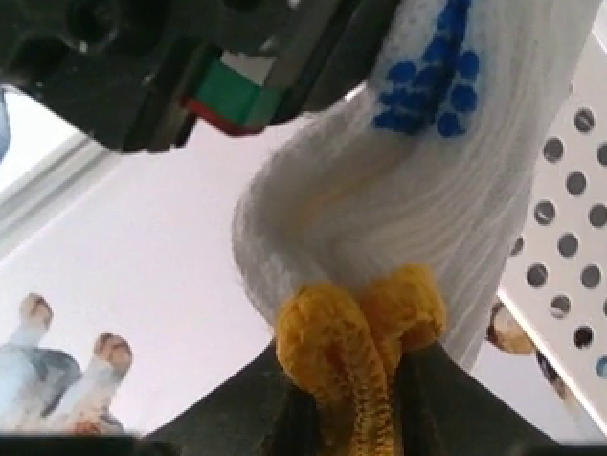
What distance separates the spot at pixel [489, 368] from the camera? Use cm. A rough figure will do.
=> 55
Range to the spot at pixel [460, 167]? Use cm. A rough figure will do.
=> 11
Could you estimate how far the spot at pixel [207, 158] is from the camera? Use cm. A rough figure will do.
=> 74
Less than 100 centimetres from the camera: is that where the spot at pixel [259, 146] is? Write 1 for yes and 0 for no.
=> 1
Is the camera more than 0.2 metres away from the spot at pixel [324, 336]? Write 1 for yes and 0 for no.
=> 0
